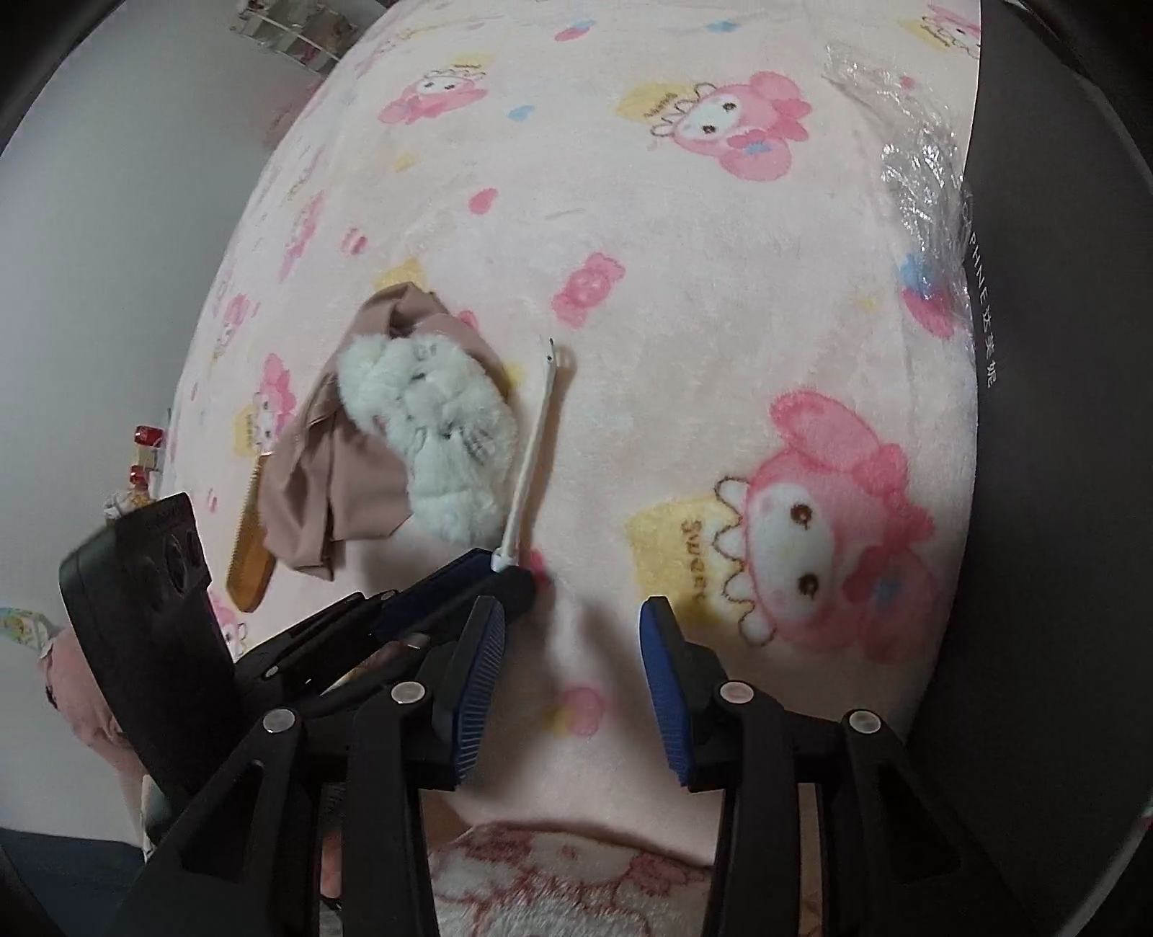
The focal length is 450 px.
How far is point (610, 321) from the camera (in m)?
0.155
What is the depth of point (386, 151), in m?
0.222
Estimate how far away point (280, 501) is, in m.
0.208
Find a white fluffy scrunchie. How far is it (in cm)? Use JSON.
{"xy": [418, 391], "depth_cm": 15.9}
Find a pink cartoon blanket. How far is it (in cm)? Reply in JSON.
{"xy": [650, 187], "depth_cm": 15.3}
